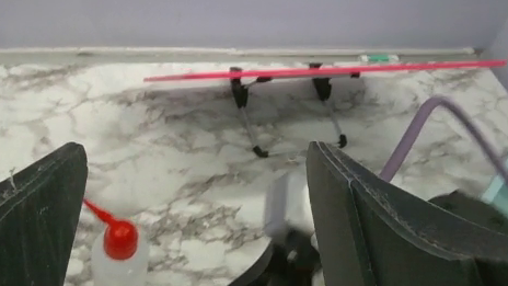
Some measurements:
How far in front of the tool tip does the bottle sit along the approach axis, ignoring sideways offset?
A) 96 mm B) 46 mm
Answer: A
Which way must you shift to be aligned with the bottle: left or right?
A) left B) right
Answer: A
